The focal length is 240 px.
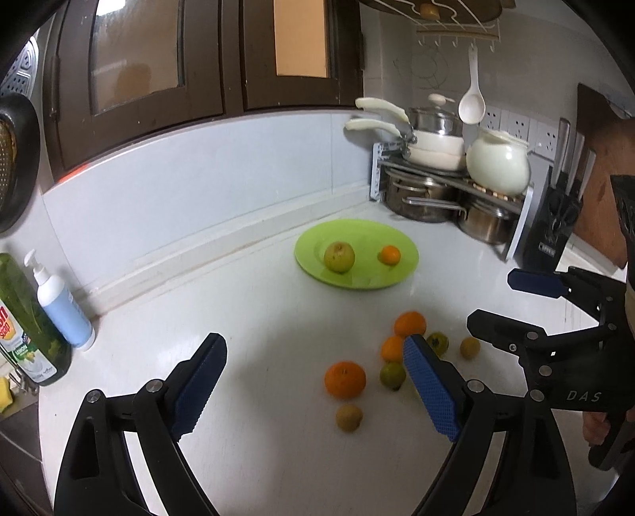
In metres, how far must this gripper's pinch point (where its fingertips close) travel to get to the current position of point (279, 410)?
0.146

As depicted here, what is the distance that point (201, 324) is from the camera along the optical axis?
0.311m

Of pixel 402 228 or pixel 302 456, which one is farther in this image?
pixel 402 228

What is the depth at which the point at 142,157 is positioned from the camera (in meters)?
0.278

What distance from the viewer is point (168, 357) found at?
10.42 inches

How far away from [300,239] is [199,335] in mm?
246

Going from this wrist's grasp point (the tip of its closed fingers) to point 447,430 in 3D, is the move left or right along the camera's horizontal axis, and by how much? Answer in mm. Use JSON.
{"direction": "right", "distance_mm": 44}

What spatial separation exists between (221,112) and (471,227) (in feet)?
1.946

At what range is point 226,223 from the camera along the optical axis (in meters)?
0.437

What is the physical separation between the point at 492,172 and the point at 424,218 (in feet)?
0.693

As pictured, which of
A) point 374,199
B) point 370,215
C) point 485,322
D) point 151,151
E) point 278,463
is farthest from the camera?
point 374,199

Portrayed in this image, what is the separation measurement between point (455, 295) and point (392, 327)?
13.3 centimetres

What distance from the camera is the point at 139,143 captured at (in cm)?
27.4

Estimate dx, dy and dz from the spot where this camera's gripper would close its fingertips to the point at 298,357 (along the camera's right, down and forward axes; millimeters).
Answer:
(-20, 68, 143)

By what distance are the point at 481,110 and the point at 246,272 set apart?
612mm

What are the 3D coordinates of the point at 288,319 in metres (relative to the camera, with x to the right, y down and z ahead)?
(-0.036, 0.067, 0.322)

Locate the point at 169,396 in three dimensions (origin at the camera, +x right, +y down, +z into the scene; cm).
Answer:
(-4.9, 4.2, 6.2)

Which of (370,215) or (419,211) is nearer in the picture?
(419,211)

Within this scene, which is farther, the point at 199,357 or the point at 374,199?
the point at 374,199

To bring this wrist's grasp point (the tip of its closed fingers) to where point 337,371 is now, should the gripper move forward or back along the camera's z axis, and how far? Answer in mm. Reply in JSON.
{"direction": "forward", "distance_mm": 91}

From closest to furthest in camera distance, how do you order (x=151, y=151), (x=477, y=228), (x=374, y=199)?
1. (x=151, y=151)
2. (x=477, y=228)
3. (x=374, y=199)

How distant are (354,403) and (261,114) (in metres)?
0.499

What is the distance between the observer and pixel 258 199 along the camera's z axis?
0.458 m

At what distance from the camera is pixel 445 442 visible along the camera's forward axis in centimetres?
17.2

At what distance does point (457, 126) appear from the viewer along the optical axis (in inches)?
16.59

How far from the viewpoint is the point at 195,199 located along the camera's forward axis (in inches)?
14.73

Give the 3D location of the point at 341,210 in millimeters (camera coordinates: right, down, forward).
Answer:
(66, -146, 596)
